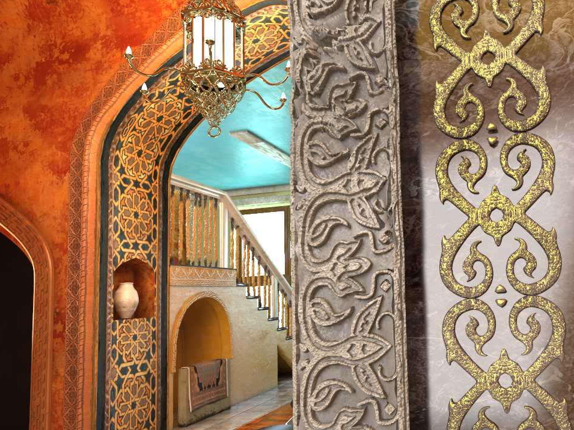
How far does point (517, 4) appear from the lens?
1.05 m

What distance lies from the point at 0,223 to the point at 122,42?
223 centimetres

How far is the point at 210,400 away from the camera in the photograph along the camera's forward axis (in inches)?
274

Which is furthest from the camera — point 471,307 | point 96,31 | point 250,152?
point 250,152

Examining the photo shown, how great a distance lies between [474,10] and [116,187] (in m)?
5.34

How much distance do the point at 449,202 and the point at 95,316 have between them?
5.08m

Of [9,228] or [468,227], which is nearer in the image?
[468,227]

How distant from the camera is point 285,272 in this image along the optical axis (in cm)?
1340

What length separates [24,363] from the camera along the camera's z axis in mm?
6848

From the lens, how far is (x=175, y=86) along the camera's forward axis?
433cm

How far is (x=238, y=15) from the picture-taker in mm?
4126

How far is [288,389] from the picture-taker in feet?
27.9

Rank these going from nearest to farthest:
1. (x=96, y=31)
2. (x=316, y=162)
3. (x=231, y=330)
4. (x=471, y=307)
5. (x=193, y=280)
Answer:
(x=471, y=307) < (x=316, y=162) < (x=96, y=31) < (x=193, y=280) < (x=231, y=330)

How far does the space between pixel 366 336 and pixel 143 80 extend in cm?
517

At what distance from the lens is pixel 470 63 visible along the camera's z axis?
108 centimetres

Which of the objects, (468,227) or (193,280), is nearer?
(468,227)

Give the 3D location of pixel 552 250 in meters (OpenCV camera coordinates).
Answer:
(0.53, 0.07, 0.95)

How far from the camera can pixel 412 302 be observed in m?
1.06

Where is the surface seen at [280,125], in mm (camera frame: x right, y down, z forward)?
(-97, -1515, 9101)

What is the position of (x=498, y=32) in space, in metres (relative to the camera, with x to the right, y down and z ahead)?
(0.45, -0.40, 1.07)

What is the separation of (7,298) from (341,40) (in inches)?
277

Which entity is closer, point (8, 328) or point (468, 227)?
point (468, 227)

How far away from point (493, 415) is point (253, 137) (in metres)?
8.89
